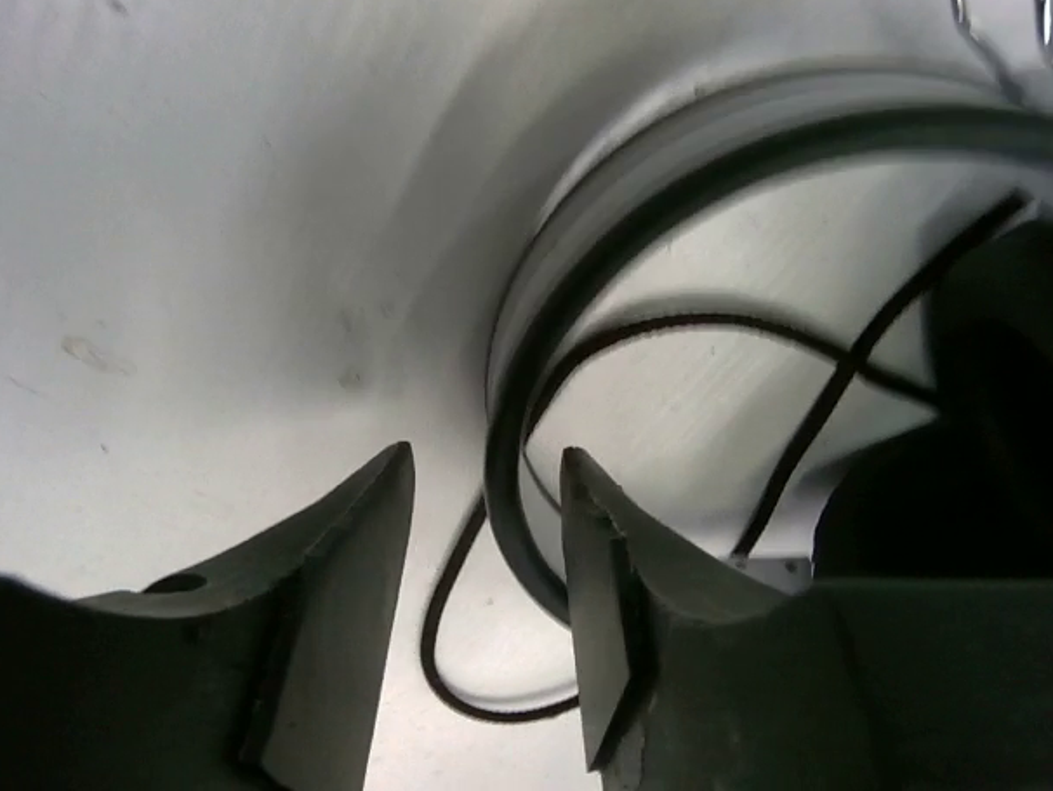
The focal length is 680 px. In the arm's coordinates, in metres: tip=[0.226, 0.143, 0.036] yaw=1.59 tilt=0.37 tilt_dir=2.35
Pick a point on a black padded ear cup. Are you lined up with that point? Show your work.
Black padded ear cup: pixel (996, 331)
Spot straight below the gripper: (484, 459)
Offset right in the image ~ 0.124 m
Offset up in the image ~ 0.019 m
Image right, in the arm's axes = (cos(yaw), sin(yaw)) = (cos(1.59), sin(1.59)) = (-0.019, 1.000)
Image up, in the arm's axes = (-sin(yaw), cos(yaw)) = (-1.000, -0.019)
Move = offset right * image right + offset up * image up = 0.124 * (-0.019, 1.000) + 0.019 * (-1.000, -0.019) = (-0.021, 0.124) m
Target = tip + move = (0.226, 0.143) + (-0.021, 0.124) = (0.205, 0.267) m
Length of the move = sqrt((-0.021)**2 + 0.124**2) = 0.126 m
Lined up (within 0.02 m)? 0.126 >= 0.02, so no
